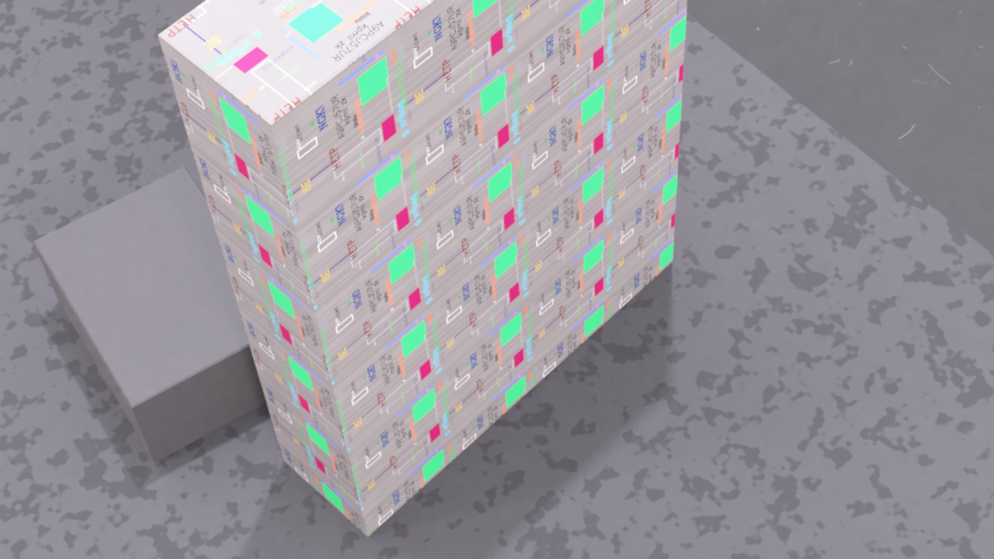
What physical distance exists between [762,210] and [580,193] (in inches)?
6.51

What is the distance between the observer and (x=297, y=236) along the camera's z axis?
2.033ft

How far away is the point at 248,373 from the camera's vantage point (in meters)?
0.82

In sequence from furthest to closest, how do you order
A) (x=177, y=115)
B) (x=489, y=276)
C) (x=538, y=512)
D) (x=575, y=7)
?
(x=177, y=115) > (x=538, y=512) > (x=489, y=276) > (x=575, y=7)

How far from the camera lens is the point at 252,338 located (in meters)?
0.74

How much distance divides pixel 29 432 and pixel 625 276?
0.935ft

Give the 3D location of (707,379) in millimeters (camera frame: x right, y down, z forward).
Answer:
(97, 46, 845)

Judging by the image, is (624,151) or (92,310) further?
(92,310)

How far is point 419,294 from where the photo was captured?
2.327ft

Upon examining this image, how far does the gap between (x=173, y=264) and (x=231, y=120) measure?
0.823ft

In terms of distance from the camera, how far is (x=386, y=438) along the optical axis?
0.76 metres

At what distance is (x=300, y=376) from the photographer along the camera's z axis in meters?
0.72

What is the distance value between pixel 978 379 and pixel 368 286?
316mm

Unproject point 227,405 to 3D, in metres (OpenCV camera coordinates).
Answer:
(-0.122, 0.057, 0.832)

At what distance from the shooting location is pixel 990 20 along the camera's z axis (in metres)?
1.81

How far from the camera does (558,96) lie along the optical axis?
2.293ft

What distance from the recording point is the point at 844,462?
2.680ft

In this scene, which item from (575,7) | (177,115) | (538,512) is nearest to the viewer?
(575,7)

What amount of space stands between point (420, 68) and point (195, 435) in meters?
0.28

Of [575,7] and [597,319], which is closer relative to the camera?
[575,7]

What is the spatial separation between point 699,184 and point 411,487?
22.0cm

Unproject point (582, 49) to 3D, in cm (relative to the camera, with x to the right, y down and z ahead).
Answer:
(3.2, -8.7, 69.1)
